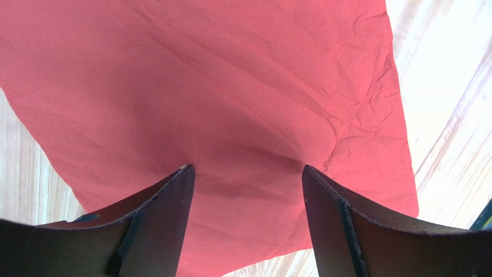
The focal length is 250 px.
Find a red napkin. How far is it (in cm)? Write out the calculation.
Location: (243, 89)
Edge pixels: (35, 138), (406, 138)
Size in pixels = 406 - 35 = 371 px
True size ≈ 22.0 cm
Depth = focal length · true size / size in pixels = 250 · 22.0 / 371 = 14.8 cm
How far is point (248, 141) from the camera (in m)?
0.147
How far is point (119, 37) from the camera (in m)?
0.124
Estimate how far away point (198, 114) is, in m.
0.139
